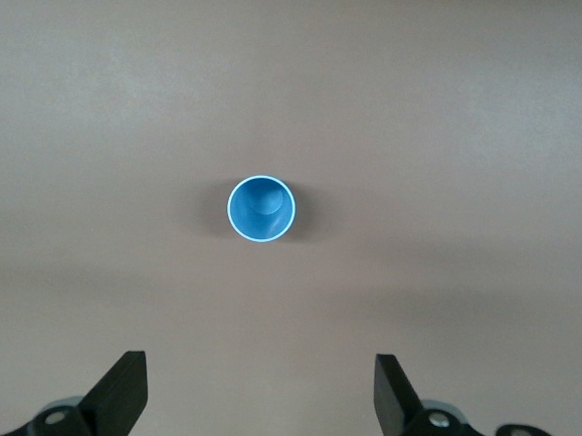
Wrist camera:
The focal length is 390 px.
The distance between the lens and the spot at (384, 427) is 5.2 in.
The cup seen at (261, 210) appears at a camera distance of 21.8 in.
The scene depth at the spot at (11, 304) is 22.9 in.
The distance from the cup seen at (261, 210) to the spot at (57, 306) is 13.6 in.
The distance of the spot at (292, 367) from the spot at (89, 246) is about 13.9 in.
